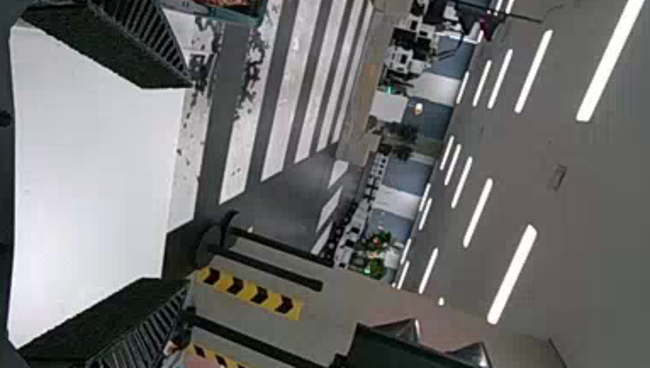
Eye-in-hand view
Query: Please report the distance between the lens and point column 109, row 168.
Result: 506 mm.
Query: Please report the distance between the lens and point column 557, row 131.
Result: 4069 mm.
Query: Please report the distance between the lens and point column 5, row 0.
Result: 133 mm.
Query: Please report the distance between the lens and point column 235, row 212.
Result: 2968 mm.
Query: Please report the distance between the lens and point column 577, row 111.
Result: 3730 mm.
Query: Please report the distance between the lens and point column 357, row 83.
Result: 6516 mm.
